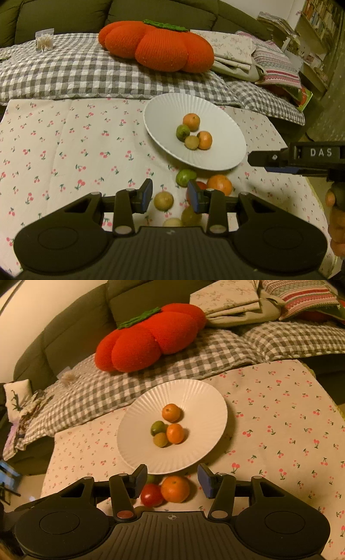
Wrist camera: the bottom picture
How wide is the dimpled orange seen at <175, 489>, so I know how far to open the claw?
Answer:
Something like 1.7 in.
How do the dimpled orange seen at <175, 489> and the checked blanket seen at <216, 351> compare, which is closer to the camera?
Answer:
Looks like the dimpled orange.
